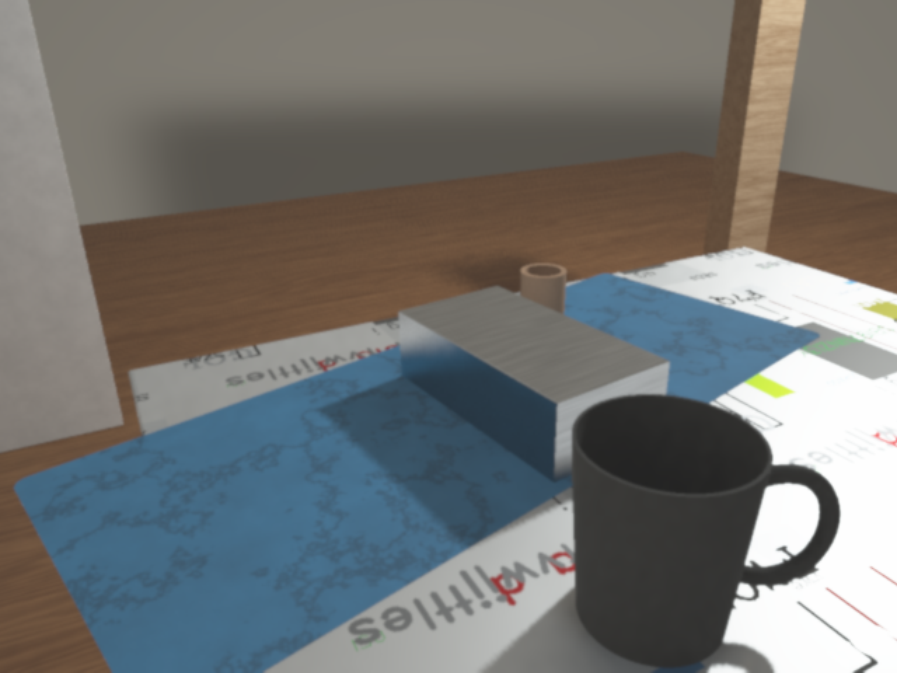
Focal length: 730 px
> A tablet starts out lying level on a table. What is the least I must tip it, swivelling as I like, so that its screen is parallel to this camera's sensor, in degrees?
about 67°
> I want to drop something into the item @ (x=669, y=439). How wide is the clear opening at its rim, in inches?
about 3.4 inches
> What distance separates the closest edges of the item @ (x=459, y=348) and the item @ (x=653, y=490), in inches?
about 3.0 inches
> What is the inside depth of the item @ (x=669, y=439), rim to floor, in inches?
about 4.0 inches
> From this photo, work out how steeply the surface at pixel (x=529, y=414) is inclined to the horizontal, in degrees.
about 90°
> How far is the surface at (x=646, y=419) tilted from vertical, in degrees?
about 3°
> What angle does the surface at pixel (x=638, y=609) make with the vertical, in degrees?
about 4°
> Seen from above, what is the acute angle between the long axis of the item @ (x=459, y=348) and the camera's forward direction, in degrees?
about 34°
